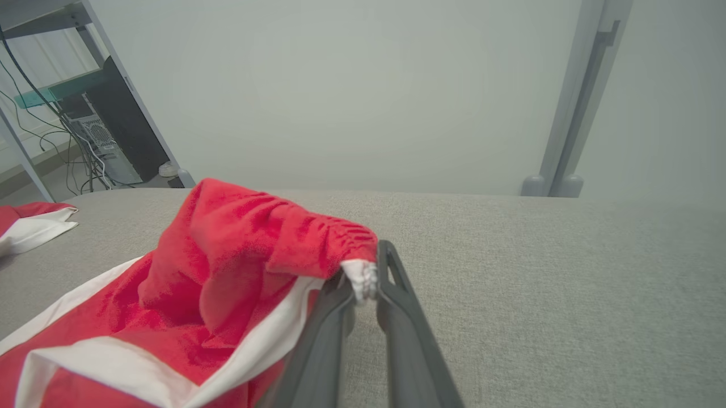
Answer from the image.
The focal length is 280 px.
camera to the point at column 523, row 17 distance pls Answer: approx. 16.7 in
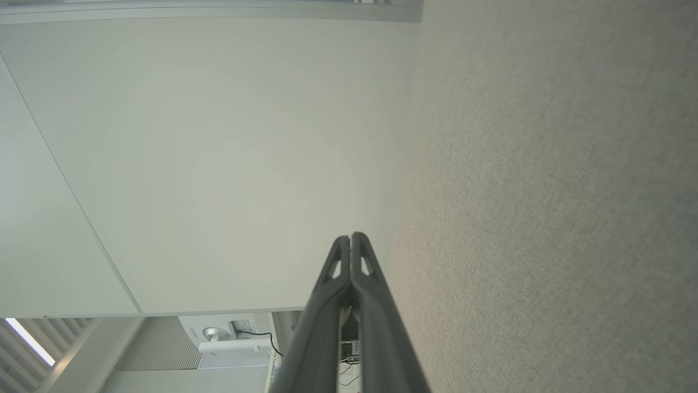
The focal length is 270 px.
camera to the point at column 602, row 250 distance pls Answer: approx. 4.2 in
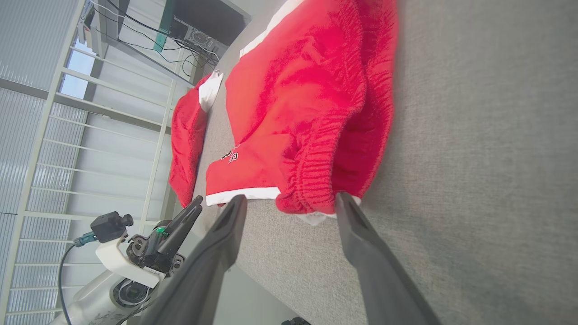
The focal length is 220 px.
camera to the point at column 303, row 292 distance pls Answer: approx. 8.1 in
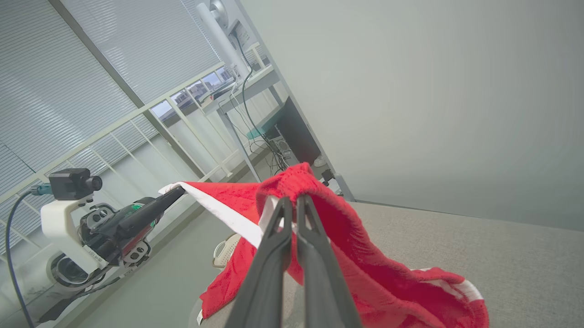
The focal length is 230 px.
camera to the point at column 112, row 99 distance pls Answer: approx. 55.9 in
